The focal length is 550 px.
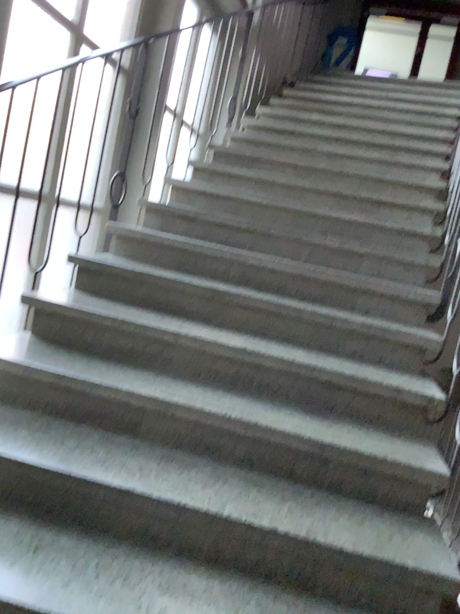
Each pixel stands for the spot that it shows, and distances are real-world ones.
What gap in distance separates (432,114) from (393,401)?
3.33 meters

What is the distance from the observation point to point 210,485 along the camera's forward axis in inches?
63.5

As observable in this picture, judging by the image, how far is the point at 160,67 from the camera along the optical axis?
120 inches

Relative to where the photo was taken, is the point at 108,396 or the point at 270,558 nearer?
the point at 270,558

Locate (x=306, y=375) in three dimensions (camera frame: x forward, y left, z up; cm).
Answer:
(201, -28, -25)

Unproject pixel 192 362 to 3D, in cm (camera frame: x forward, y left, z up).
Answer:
(207, 14, -21)

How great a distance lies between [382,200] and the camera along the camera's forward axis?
336 cm

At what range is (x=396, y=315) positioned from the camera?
2472mm

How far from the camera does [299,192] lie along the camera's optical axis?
11.2 feet

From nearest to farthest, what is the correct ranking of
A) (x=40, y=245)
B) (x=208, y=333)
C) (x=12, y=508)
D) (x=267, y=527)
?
(x=267, y=527) → (x=12, y=508) → (x=208, y=333) → (x=40, y=245)

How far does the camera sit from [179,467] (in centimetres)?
168

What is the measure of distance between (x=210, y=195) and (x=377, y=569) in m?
2.45

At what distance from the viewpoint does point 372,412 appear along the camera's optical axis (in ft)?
6.44

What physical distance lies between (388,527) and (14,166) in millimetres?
1836

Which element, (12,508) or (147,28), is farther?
(147,28)

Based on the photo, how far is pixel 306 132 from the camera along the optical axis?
170 inches

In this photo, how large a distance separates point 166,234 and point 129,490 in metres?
1.57

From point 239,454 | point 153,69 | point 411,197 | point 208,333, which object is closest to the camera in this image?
point 239,454

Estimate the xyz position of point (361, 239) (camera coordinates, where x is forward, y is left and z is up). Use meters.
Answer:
(2.96, -0.71, 0.36)

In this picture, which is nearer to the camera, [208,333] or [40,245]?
[208,333]

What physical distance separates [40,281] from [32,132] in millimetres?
641

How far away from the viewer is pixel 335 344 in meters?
2.28

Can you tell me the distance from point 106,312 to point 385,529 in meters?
1.25
